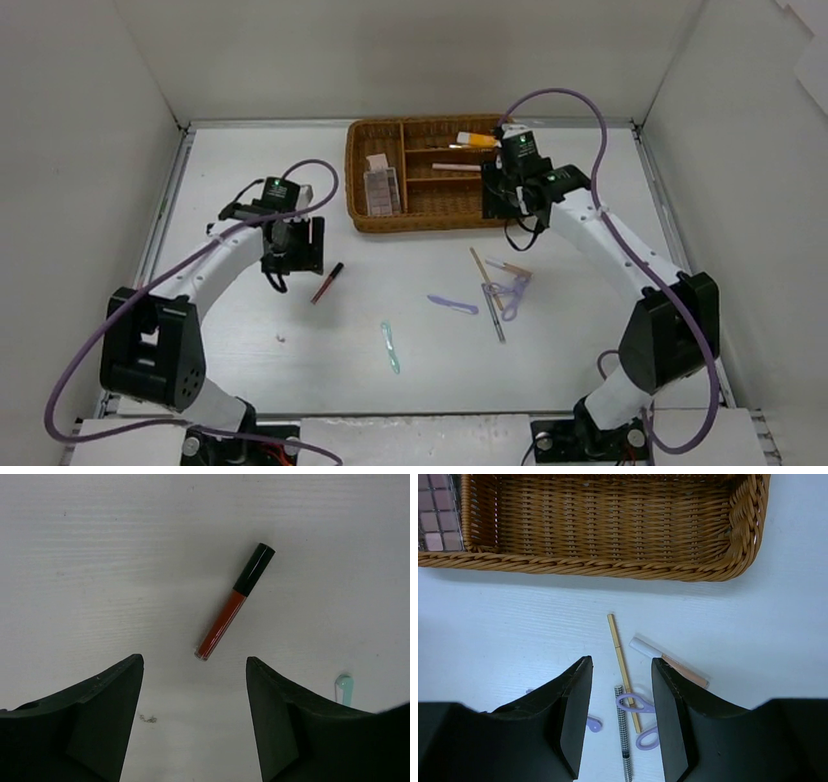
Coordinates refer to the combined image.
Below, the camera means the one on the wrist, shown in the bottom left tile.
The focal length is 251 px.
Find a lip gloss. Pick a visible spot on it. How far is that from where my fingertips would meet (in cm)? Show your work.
Where the fingertips would meet: pixel (193, 660), depth ≈ 14.9 cm
Lip gloss: pixel (234, 602), depth ≈ 19.2 cm
Ahead = object depth - fingertip depth = 19.2 - 14.9 = 4.3 cm
Right of the fingertips ≈ 3.0 cm
Down from the fingertips ≈ -3.9 cm
Straight-line distance = √(ahead² + right² + down²) = √(4.3² + 3.0² + (-3.9)²) = 6.5 cm
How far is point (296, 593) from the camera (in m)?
0.20
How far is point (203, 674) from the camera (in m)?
0.23
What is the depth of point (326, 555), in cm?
19.1
